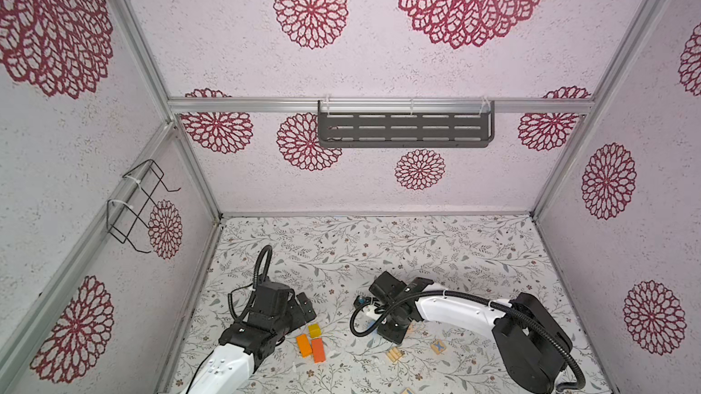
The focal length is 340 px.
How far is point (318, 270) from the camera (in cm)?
108.3
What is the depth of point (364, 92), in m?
0.941
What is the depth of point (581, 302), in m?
1.048
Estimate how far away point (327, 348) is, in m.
0.918
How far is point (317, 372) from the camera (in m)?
0.876
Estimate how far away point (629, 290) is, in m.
0.865
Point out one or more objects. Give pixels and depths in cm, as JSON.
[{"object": "red rectangular block", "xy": [317, 344], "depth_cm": 92.1}, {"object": "striped wooden cube block", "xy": [393, 354], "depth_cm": 89.3}]
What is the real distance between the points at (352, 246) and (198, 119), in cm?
60.2
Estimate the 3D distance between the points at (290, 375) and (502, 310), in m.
0.579
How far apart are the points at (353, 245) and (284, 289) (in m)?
0.508
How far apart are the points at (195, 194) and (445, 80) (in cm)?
87.7
